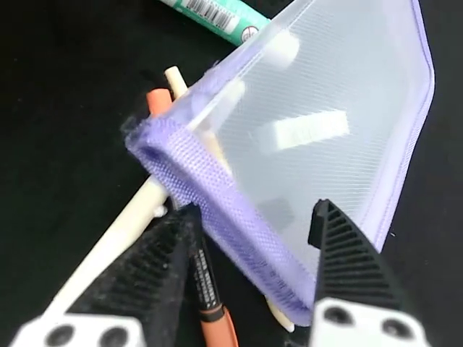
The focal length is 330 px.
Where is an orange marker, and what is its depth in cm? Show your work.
Pixel: (158, 97)
Endpoints: (147, 104), (170, 98)
Apparent size = √((170 − 147)² + (104 − 98)²) = 24 px
True size ≈ 1.1 cm
Depth = focal length × true size ÷ apparent size = 330 × 1.1 ÷ 24 = 15.1 cm
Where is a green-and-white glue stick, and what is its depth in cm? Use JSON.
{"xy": [228, 18], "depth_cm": 16.8}
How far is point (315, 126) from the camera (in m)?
0.20
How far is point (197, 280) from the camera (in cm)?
14.6
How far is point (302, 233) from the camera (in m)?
0.18
